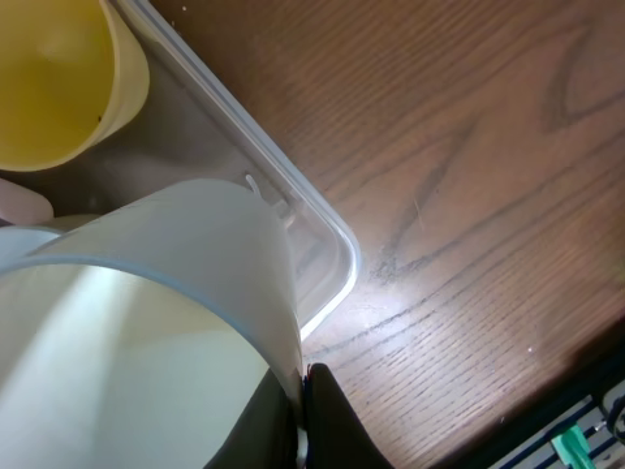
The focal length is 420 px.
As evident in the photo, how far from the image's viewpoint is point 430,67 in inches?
9.66

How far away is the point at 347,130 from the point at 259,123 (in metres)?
0.050

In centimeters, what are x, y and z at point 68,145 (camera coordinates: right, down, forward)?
(-9.5, -3.5, 15.9)

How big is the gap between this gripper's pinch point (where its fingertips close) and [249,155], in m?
0.166

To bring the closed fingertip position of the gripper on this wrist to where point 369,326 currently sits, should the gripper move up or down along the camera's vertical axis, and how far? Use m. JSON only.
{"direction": "down", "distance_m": 0.027}

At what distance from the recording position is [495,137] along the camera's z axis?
0.265 m

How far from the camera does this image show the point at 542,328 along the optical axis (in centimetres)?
31.0

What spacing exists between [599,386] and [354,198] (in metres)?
0.231

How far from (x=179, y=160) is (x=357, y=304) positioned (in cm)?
14.1

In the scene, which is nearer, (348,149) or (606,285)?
(348,149)

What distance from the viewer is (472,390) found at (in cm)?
31.3

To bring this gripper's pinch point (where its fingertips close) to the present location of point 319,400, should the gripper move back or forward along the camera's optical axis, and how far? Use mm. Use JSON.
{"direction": "back", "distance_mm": 21}

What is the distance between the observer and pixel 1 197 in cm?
21.2

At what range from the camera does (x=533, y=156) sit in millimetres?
273

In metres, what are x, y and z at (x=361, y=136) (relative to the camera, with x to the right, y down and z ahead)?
(0.028, -0.057, 0.248)

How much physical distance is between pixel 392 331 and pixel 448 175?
0.354ft

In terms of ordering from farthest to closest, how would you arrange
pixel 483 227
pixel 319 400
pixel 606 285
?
pixel 606 285 > pixel 483 227 > pixel 319 400

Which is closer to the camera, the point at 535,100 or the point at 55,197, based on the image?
the point at 55,197

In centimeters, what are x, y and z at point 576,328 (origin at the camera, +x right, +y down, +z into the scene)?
(19.1, 6.9, 31.6)

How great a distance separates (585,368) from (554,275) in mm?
86

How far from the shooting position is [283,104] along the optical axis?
234 mm

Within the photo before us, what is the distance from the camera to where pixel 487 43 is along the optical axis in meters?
0.249

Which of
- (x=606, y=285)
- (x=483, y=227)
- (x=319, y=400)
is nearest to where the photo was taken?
(x=319, y=400)

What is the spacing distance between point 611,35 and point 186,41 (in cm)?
25.0

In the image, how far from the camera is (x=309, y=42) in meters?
0.229

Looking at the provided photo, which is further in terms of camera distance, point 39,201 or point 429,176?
point 429,176

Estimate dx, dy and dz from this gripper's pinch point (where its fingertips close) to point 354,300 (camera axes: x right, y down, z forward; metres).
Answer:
(0.033, 0.008, 0.180)
